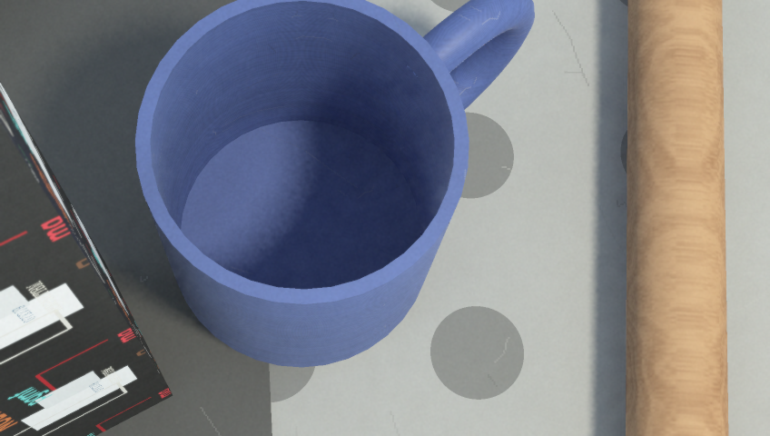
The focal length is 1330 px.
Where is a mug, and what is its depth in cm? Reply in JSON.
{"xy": [313, 164], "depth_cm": 34.6}
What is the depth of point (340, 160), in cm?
34.7
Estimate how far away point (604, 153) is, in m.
0.358
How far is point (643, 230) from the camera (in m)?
0.331
